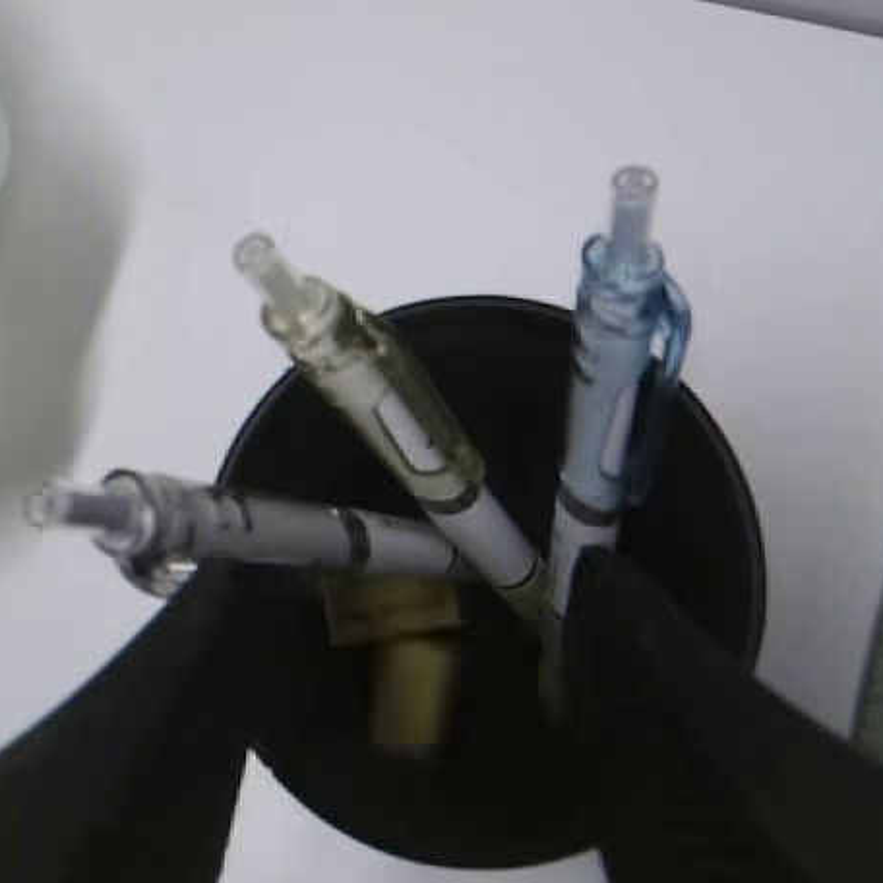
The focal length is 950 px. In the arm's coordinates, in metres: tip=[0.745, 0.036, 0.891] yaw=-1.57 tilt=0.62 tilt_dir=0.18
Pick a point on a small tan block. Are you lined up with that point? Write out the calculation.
Small tan block: at (405, 649)
Going straight down, the gripper lands at: (446, 621)
Error right in the image ≈ -0.008 m
Error up in the image ≈ -0.006 m
Image right, in the arm's axes = (cos(yaw), sin(yaw)) = (cos(-1.57), sin(-1.57)) = (0.001, -1.000)
Image up, in the arm's axes = (-sin(yaw), cos(yaw)) = (1.000, 0.001)
Move = error right × image right + error up × image up = -0.008 × (0.001, -1.000) + (-0.006) × (1.000, 0.001) = (-0.006, 0.008) m
Goal = tip + move = (0.745, 0.036) + (-0.006, 0.008) = (0.739, 0.044) m
Length of the move = √((-0.006)² + 0.008²) = 0.010 m
Lined up (within 0.02 m)? 0.010 < 0.02, so yes
